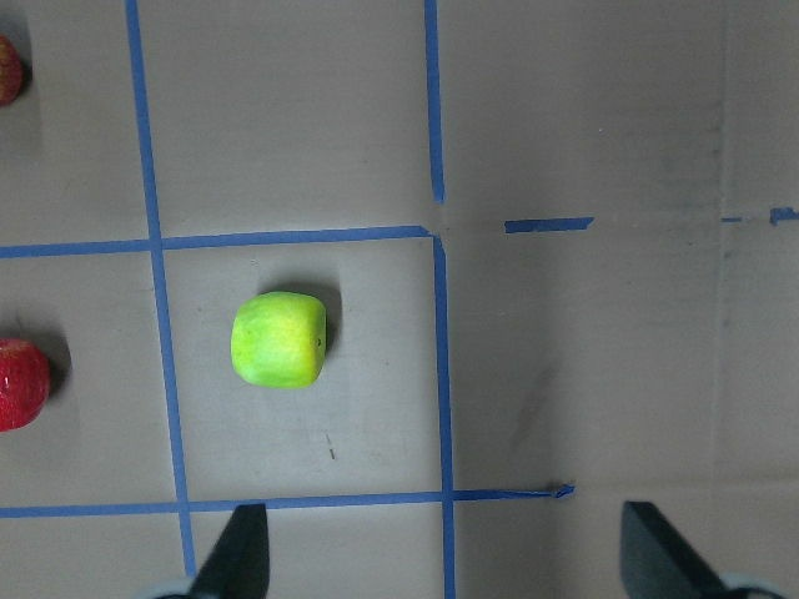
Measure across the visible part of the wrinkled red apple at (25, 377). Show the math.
Physical span ~ 6.9 cm
Edge pixels: (25, 341), (25, 424)
Apparent span = 424 - 341 = 83 px
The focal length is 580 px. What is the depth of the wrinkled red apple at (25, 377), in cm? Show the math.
Depth = focal length * physical span / apparent span = 580 * 6.9 / 83 = 48.2 cm
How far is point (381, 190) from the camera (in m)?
0.481
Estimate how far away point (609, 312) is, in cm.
49.5
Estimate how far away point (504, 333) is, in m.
0.499
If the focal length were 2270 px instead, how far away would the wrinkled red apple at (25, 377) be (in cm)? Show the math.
Depth = focal length * physical span / apparent span = 2270 * 6.9 / 83 = 188.7 cm
